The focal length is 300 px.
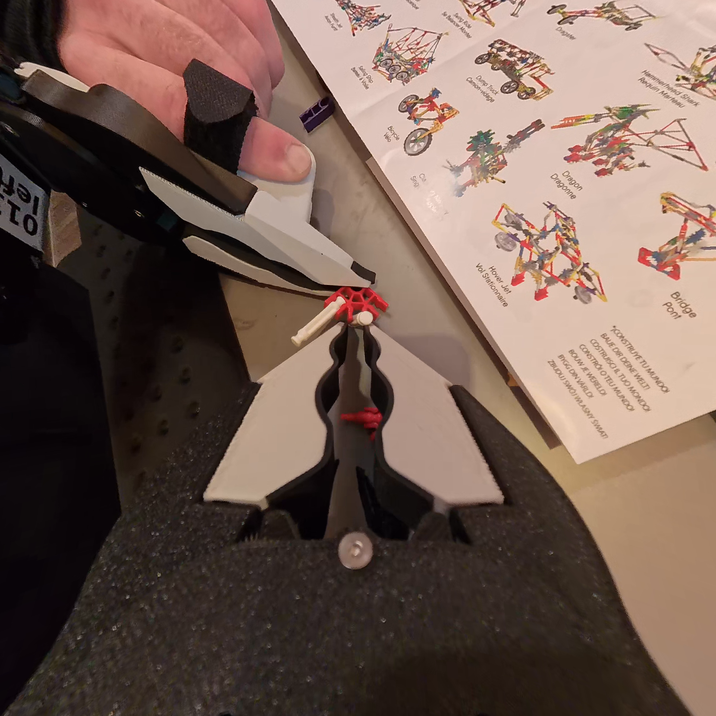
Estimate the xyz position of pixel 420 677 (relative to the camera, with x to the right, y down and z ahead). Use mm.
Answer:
(8, 41, 39)

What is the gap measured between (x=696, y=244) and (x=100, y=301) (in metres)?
0.318

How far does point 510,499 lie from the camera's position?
0.209ft

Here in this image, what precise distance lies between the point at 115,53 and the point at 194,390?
0.475 ft

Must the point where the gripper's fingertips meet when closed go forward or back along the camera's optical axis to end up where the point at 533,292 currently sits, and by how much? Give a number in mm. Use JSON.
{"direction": "back", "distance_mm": 37}

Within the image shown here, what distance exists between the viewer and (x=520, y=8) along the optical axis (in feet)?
0.495

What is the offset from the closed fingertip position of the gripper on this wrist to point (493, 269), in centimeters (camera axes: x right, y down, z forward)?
(5.4, -2.1, -3.1)

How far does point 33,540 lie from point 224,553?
0.188 metres

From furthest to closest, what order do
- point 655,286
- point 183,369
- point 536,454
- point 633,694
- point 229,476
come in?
1. point 183,369
2. point 536,454
3. point 655,286
4. point 229,476
5. point 633,694

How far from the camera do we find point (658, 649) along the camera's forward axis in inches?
4.04

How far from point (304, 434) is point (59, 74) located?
0.152 meters

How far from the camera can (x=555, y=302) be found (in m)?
0.112

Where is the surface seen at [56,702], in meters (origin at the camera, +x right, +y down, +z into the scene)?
(-0.039, 0.045, 0.039)

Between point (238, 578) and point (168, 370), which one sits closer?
point (238, 578)

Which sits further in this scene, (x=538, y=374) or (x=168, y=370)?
(x=168, y=370)

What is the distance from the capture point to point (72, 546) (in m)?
0.167

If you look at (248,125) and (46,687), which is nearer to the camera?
(46,687)

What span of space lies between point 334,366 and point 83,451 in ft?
0.623

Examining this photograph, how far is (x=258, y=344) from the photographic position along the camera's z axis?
185mm

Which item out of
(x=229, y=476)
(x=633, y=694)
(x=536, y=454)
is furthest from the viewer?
(x=536, y=454)

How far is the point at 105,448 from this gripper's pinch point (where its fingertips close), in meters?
0.185

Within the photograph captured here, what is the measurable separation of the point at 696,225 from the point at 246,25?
0.198 m

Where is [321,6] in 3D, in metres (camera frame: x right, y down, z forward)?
(-0.022, -0.215, 0.184)

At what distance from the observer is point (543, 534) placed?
2.28 inches

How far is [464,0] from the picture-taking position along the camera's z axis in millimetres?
161

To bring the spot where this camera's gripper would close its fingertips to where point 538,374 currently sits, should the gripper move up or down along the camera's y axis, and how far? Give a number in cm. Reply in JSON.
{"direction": "down", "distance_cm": 2.1}

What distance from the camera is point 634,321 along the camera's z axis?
0.103 m
